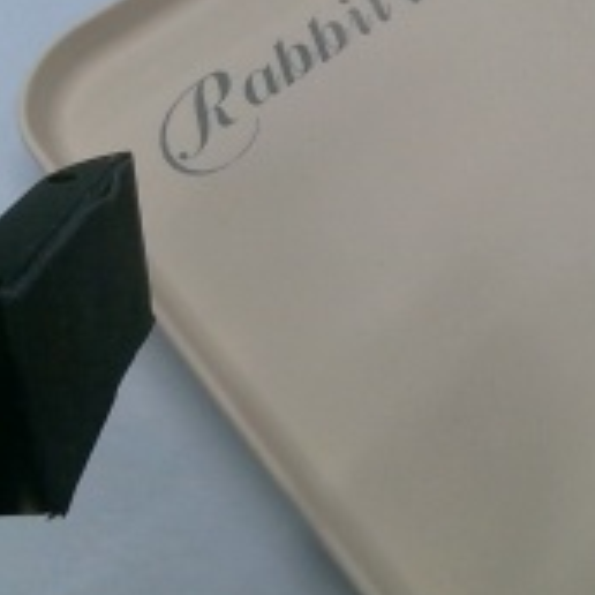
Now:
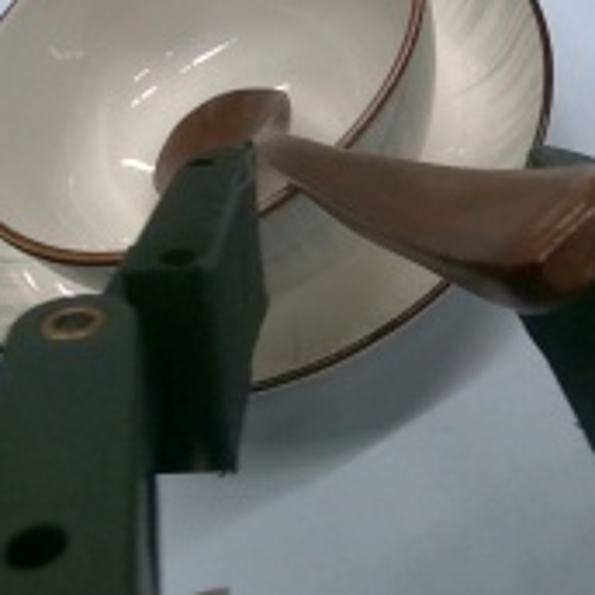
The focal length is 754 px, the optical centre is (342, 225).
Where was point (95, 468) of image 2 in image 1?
on the gripper
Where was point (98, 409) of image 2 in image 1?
on the gripper
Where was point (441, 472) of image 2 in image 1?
out of view
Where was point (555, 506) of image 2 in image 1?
out of view
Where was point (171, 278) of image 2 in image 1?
on the gripper
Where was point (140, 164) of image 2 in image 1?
out of view
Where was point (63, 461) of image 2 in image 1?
on the gripper
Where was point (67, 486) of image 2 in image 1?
on the gripper
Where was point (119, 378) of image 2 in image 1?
on the gripper
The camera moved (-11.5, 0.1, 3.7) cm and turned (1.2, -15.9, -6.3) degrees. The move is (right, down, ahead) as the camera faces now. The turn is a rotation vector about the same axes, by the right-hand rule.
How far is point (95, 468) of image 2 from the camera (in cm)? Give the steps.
In image 1: it moves with the camera, so can't triangulate
Depth by eye ≈ 5.9 cm
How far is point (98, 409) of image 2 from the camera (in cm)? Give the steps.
In image 1: it moves with the camera, so can't triangulate
Depth by eye ≈ 6.5 cm
